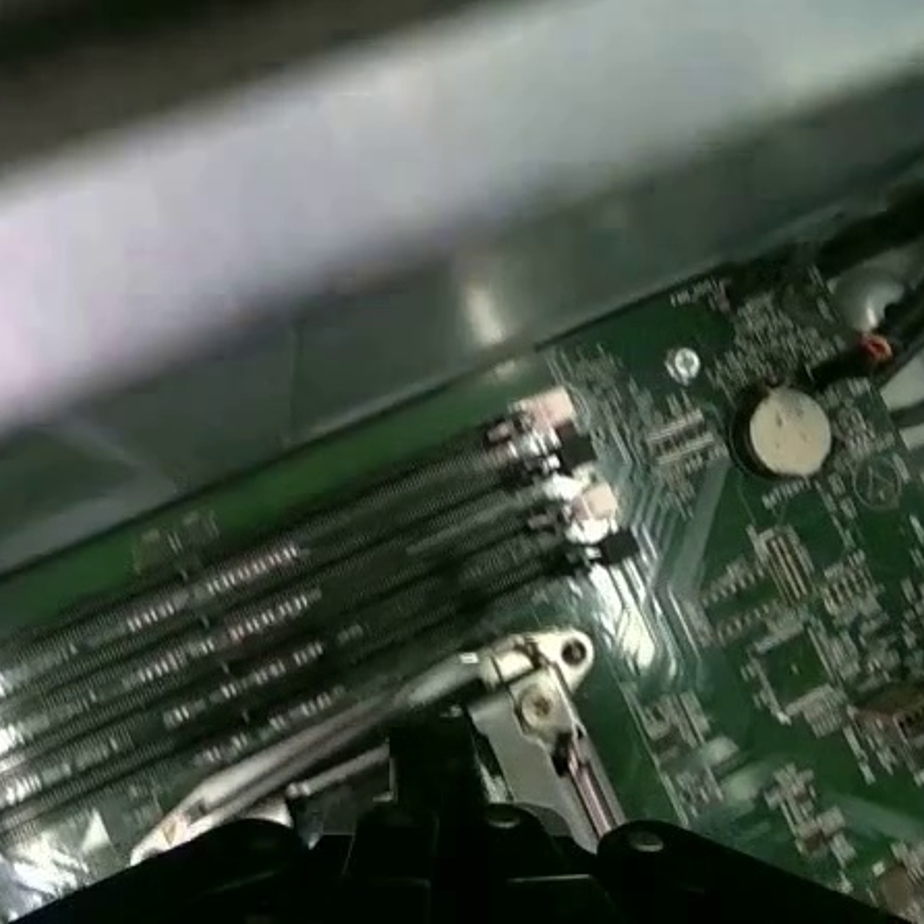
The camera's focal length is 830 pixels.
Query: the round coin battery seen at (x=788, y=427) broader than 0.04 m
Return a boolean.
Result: False
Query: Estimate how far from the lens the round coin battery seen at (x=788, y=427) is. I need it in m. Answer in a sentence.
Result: The round coin battery seen at (x=788, y=427) is at a depth of 0.184 m.
